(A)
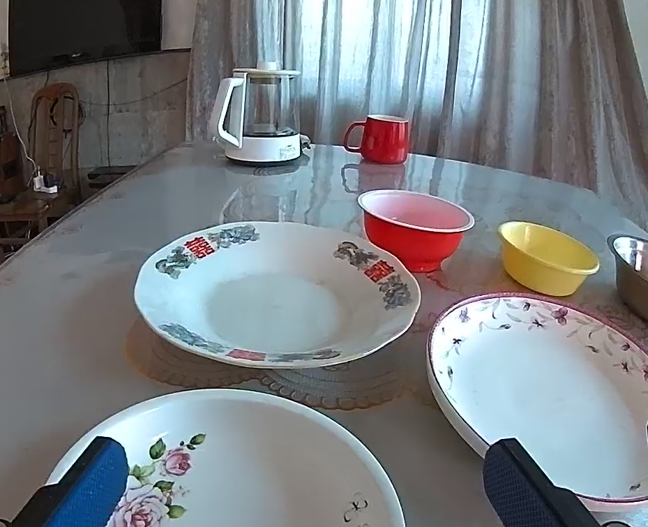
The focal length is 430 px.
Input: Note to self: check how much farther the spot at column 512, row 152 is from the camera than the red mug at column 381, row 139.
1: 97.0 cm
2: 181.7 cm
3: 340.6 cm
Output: 1
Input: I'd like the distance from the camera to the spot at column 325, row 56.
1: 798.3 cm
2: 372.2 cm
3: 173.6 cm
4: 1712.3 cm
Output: 3
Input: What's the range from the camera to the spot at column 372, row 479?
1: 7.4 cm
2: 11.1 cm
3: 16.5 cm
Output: 3
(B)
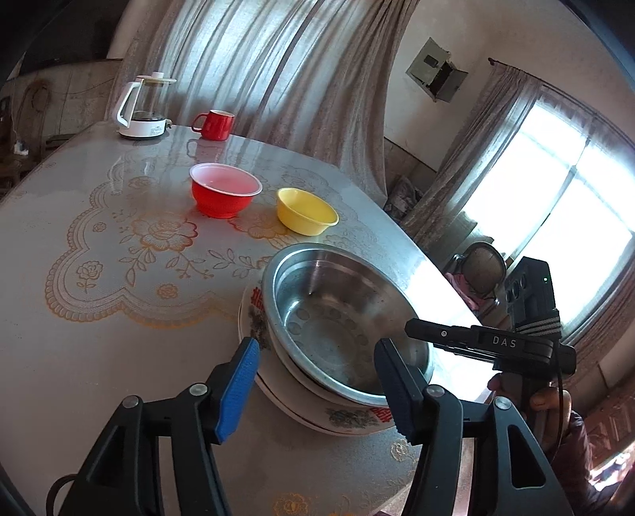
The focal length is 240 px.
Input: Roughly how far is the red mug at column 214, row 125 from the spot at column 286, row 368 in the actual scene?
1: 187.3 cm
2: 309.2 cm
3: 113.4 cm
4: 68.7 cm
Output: 4
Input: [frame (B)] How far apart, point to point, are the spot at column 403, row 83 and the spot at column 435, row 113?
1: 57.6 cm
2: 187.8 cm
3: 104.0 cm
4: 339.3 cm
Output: 1
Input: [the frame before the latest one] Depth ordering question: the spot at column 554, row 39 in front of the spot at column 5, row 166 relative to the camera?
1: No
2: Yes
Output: 2
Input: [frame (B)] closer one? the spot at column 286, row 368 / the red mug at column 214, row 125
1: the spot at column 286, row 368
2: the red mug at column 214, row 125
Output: 1
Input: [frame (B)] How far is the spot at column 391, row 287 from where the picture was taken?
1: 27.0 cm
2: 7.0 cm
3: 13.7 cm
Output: 1
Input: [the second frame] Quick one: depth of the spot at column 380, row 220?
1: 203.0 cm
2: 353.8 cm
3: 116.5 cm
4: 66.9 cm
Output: 4
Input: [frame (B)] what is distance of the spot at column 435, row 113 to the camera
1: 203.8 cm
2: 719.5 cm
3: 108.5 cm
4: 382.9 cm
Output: 1
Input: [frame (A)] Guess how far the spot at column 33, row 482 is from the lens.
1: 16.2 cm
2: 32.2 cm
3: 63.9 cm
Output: 1
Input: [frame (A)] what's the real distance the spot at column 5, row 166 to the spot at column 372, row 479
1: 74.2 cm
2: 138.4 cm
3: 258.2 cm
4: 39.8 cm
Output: 3
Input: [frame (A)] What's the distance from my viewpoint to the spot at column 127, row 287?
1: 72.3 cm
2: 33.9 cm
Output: 2
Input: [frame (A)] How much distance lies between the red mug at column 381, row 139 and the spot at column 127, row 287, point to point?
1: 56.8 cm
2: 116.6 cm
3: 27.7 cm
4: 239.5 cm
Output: 1
